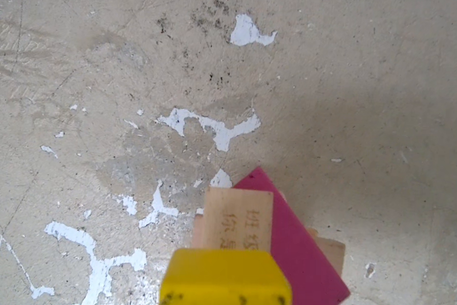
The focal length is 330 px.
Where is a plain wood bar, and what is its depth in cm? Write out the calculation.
Pixel: (238, 217)
Edge pixels: (203, 217), (271, 221)
Span in pixels = sqrt((271 - 203)^2 + (221 - 217)^2) = 68 px
Physical span ≈ 2.4 cm
Depth = focal length * physical span / span in pixels = 330 * 2.4 / 68 = 11.6 cm
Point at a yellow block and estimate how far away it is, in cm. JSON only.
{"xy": [225, 290], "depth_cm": 7.2}
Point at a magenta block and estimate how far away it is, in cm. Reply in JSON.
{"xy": [295, 249], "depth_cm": 13.1}
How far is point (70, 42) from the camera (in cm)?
23.0
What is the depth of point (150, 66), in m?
0.23
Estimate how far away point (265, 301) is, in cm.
7.1
